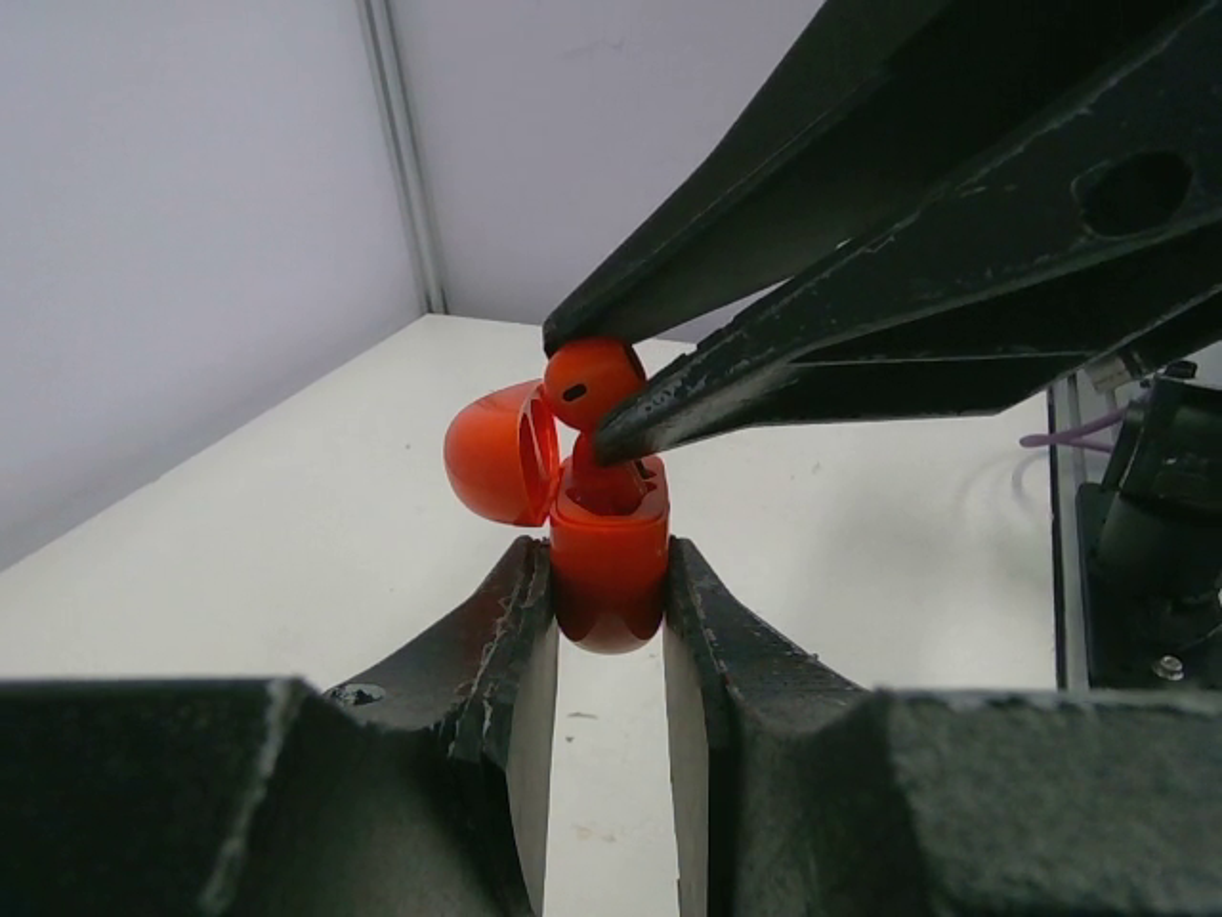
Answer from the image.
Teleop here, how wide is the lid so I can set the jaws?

2.0 centimeters

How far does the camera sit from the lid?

12.2 centimeters

